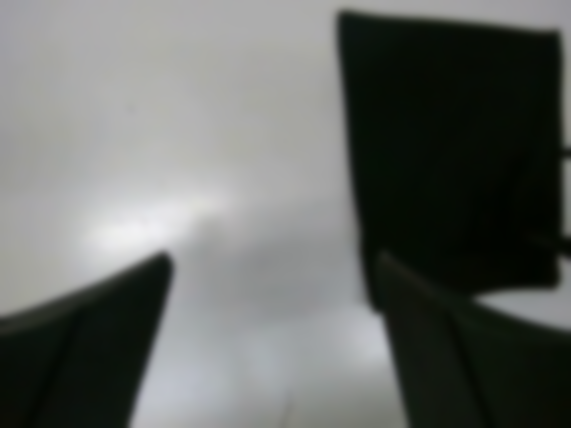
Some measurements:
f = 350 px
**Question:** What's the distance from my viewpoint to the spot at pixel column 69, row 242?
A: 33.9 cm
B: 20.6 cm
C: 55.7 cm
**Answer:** A

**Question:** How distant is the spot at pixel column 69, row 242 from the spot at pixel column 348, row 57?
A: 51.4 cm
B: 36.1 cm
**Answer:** B

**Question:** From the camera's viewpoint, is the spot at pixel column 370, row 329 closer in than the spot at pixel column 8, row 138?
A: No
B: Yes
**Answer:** A

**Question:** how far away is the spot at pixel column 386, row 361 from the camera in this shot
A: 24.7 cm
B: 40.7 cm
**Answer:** B

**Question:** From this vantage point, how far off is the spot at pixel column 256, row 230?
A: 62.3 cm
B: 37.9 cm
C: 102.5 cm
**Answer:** B

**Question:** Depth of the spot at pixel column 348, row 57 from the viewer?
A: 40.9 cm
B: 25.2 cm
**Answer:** A

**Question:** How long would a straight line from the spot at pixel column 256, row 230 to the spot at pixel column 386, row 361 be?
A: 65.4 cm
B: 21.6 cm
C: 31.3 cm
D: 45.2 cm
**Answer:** B

